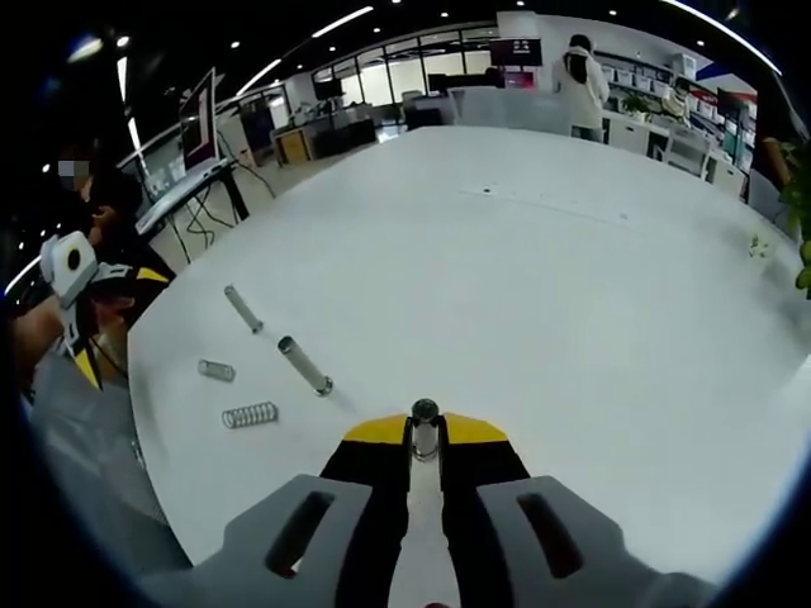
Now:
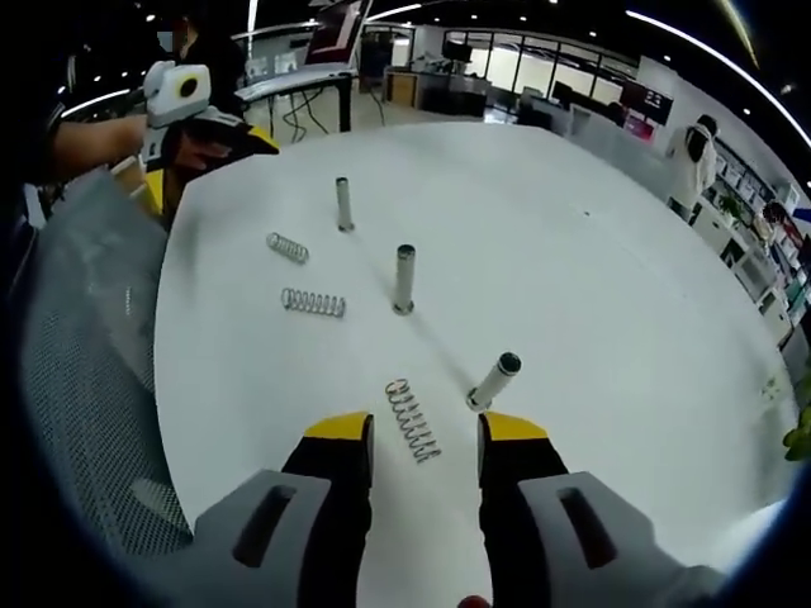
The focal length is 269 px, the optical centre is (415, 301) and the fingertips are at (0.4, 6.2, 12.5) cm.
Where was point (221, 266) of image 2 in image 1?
[173, 408]
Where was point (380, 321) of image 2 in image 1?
[308, 409]
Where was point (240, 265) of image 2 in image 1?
[186, 401]
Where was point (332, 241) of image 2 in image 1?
[250, 346]
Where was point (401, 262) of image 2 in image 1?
[288, 356]
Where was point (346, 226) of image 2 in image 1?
[256, 326]
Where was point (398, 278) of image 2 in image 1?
[297, 368]
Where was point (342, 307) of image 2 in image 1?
[274, 409]
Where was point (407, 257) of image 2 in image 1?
[291, 348]
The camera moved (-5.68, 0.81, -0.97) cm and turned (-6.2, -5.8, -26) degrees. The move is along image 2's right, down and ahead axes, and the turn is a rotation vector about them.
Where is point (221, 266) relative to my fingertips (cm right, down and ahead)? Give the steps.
Same point in image 1: (173, 408)
Lens distortion: too large to triangulate
Depth by eye ≈ 22.3 cm
Right of the camera ≈ -20.1 cm
Down from the camera ≈ -3.6 cm
From the fingertips = (right, down, depth) - fingertips = (-20.1, -3.6, 22.3) - (0.4, 6.2, 12.5) = (-20.5, -9.8, 9.8) cm
Is that point where the fingertips would close? no
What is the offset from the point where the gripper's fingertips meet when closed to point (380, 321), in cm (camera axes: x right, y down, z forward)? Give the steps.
Same point in image 1: (308, 409)
Lens distortion: too large to triangulate
Depth by eye ≈ 19.7 cm
Right of the camera = (x - centre x) × depth / focal length = (380 - 415) × 19.7 / 269 = -2.6 cm
Down from the camera = (y - centre y) × depth / focal length = (321 - 301) × 19.7 / 269 = 1.5 cm
From the fingertips = (right, down, depth) - fingertips = (-2.6, 1.5, 19.7) - (0.4, 6.2, 12.5) = (-3.0, -4.7, 7.2) cm
Is that point where the fingertips would close? no
